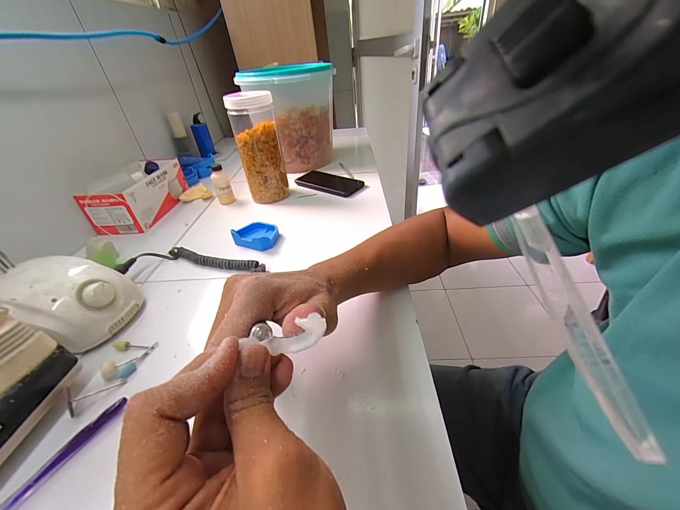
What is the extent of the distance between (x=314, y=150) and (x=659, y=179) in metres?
0.68

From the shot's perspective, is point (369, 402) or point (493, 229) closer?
point (369, 402)

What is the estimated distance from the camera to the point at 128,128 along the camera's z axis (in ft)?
2.31

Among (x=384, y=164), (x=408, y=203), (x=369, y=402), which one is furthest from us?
(x=408, y=203)

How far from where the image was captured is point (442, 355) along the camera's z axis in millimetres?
1200

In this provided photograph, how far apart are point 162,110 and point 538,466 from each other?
1080 millimetres

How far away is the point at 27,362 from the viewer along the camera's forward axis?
191 mm

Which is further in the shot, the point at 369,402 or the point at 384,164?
the point at 384,164

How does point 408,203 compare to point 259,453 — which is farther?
point 408,203

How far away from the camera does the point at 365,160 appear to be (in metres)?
0.91

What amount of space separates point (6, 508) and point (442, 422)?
1.174ft

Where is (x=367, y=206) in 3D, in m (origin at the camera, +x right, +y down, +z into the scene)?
(0.058, -0.103, 0.606)

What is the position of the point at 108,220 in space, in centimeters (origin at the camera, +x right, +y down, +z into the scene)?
(-45.2, -6.7, 56.1)

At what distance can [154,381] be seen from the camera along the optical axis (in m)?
0.31

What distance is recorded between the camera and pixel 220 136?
119.9 cm

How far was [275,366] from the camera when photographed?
169mm

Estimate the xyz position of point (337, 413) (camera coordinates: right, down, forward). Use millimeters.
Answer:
(-2, 148, 269)

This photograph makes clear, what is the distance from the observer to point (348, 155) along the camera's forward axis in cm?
90.5

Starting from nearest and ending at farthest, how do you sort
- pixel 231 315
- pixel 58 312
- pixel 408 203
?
pixel 231 315, pixel 58 312, pixel 408 203

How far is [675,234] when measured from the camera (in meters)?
0.19

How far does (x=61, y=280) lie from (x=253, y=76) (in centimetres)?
55.9

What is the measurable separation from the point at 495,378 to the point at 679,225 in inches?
15.50

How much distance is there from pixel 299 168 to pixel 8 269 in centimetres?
58.0
